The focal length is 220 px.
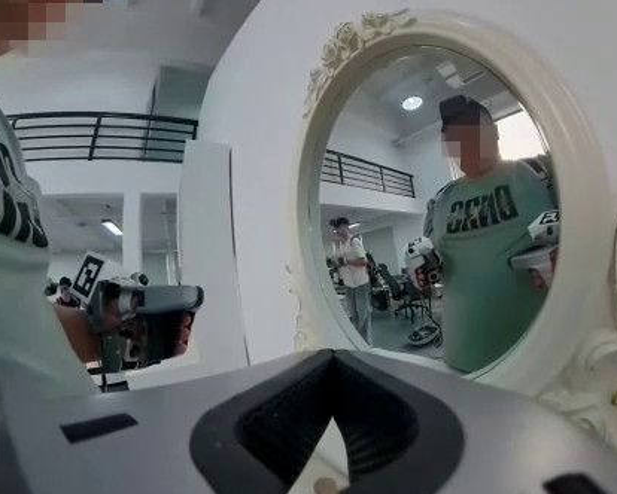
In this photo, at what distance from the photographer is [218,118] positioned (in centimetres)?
164.1

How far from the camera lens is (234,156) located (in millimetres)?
1158

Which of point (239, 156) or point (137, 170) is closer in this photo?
point (239, 156)

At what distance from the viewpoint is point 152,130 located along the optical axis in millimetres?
3109

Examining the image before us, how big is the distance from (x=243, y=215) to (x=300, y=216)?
0.587m

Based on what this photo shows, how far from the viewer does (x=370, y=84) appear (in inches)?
14.25

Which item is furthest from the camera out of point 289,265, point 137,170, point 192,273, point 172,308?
point 137,170

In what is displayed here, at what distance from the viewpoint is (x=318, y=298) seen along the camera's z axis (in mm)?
488

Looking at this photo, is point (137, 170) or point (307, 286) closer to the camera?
point (307, 286)

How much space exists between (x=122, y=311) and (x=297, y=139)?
1.557 ft

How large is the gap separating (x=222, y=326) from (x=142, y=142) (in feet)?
11.796

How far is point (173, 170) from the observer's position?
305.3 cm

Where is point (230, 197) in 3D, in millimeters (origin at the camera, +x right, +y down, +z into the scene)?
(-439, -277, 1219)

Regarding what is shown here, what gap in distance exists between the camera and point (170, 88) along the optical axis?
3.465m

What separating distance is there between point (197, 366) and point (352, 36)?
133.3cm

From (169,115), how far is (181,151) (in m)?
0.877

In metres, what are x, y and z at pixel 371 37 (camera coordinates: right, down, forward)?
(0.099, -0.355, 0.287)

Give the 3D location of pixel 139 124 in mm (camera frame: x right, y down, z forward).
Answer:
(-2834, -2002, 3019)

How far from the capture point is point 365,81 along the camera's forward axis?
0.369 metres

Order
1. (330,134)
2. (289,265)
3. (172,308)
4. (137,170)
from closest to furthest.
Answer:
(172,308), (330,134), (289,265), (137,170)

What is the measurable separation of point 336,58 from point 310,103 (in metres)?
0.111

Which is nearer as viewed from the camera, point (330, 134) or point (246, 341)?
point (330, 134)

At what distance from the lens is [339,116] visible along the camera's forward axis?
0.442 meters
